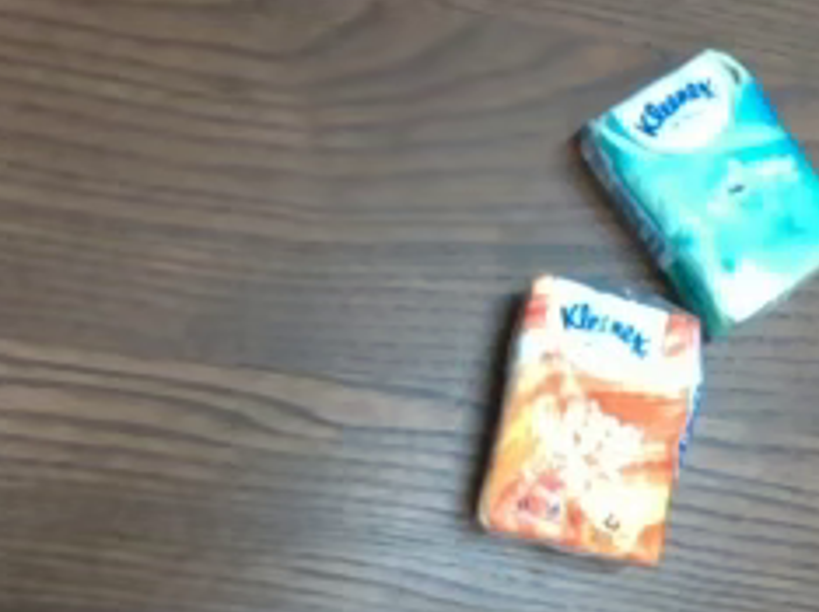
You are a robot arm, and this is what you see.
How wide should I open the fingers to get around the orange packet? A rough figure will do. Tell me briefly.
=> Close to 5cm.
